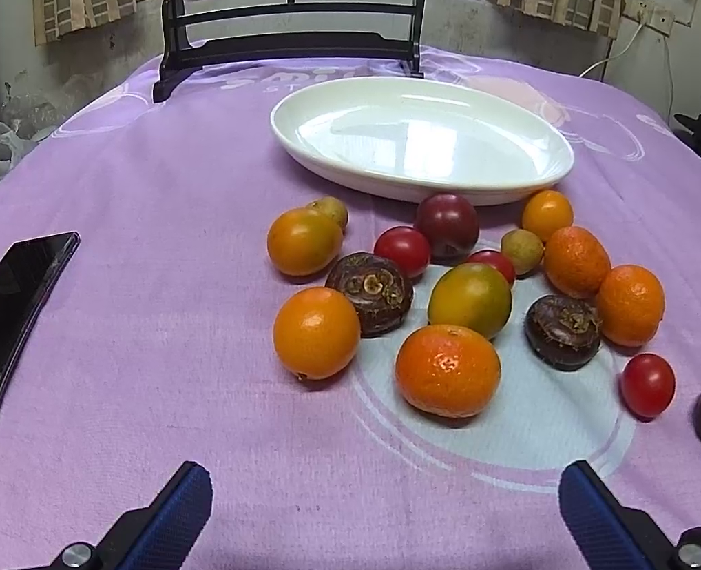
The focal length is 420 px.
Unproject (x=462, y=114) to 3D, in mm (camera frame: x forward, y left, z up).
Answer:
(419, -115, 187)

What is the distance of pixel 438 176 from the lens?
31.6cm

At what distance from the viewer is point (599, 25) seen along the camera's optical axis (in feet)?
2.666

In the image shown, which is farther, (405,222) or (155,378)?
(405,222)

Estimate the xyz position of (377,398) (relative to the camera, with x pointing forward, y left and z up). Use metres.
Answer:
(0.178, -0.011, -0.049)

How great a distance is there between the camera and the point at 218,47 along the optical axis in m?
0.529

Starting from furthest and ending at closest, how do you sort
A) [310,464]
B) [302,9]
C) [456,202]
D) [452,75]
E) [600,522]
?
[452,75]
[302,9]
[456,202]
[310,464]
[600,522]

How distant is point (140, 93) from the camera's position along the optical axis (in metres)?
0.509

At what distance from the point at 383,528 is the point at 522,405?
8.5cm

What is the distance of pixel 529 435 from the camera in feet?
0.534

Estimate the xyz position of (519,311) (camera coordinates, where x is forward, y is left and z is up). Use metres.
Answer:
(0.221, -0.093, -0.013)

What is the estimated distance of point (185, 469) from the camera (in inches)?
3.83

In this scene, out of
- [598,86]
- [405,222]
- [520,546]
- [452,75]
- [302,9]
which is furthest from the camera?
[598,86]

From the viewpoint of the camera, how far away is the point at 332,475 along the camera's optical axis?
15.2 cm

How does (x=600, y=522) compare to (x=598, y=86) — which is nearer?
(x=600, y=522)

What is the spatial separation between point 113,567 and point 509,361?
185mm

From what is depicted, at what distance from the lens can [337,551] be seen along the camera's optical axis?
129mm

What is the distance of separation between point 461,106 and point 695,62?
126.6 centimetres

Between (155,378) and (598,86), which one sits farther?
(598,86)

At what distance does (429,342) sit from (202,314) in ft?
0.394

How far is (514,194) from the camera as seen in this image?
0.850 feet

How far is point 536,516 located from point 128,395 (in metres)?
0.188

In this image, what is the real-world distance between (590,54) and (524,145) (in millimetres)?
1010
